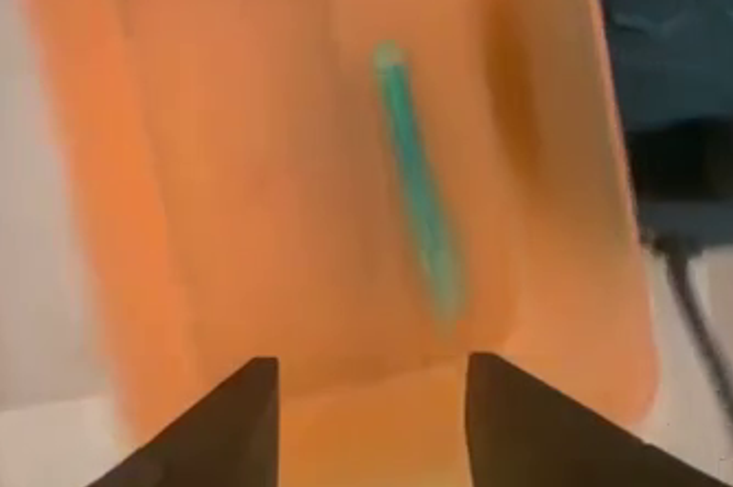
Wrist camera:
Q: Lateral offset, tool tip to the translucent orange plastic tray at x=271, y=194 (millimetres)?
A: It's 24 mm left.
Q: Determine whether the gripper is lined up with the green marker to a tolerance of 50 mm. (yes/no)
A: Yes
Q: How far ahead of the fingertips, along the gripper's axis, is the translucent orange plastic tray (millimetres)?
A: 126 mm ahead.
